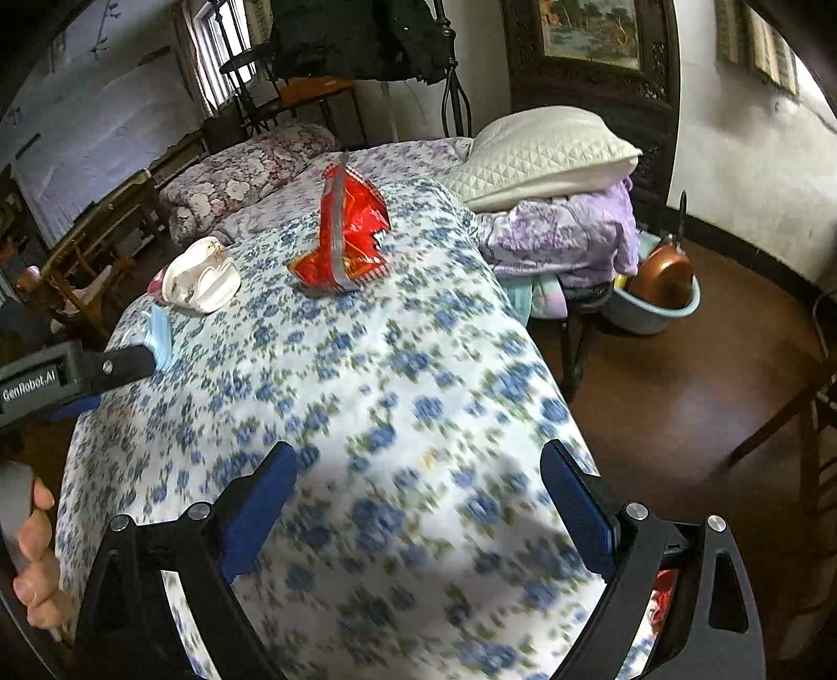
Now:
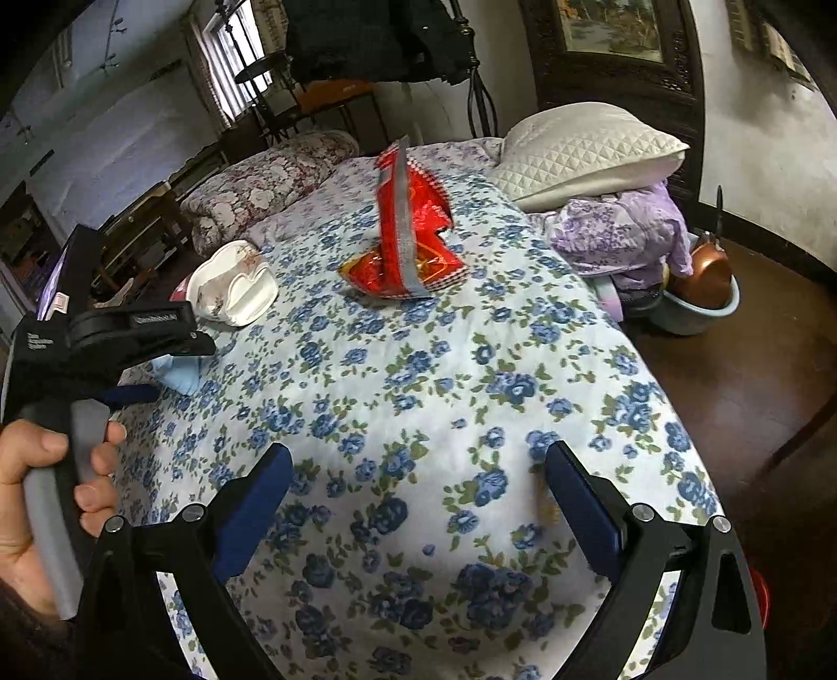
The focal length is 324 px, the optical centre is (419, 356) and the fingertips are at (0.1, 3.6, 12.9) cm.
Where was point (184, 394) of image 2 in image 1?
[159, 370]
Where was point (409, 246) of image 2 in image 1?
[339, 248]
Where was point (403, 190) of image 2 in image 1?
[339, 200]
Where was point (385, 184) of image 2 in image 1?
[327, 194]
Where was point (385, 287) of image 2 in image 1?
[321, 282]
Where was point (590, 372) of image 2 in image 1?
[477, 352]
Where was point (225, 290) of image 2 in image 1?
[196, 280]
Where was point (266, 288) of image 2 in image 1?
[230, 280]
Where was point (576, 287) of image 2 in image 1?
[483, 283]
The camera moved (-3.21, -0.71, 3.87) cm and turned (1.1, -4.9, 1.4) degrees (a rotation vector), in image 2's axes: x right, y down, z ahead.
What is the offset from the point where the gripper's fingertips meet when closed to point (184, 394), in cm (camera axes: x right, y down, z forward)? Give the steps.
Same point in image 1: (159, 370)
Lens distortion: too large to triangulate
Depth ≈ 21.1 cm
Right of the camera ≈ -19.1 cm
Down from the camera ≈ 3.1 cm
From the fingertips = (right, down, depth) - fingertips = (-19.1, 3.1, 21.1) - (0.1, 3.6, 12.9) = (-19.2, -0.5, 8.2) cm
Between the fingers? no
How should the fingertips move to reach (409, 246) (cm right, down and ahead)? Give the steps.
Same point in image 1: (339, 248)
Lens distortion: too large to triangulate
Depth ≈ 17.3 cm
Right of the camera ≈ -0.6 cm
Down from the camera ≈ -6.2 cm
From the fingertips = (right, down, depth) - fingertips = (-0.6, -6.2, 17.3) - (0.1, 3.6, 12.9) = (-0.7, -9.8, 4.4) cm
Between the fingers? no
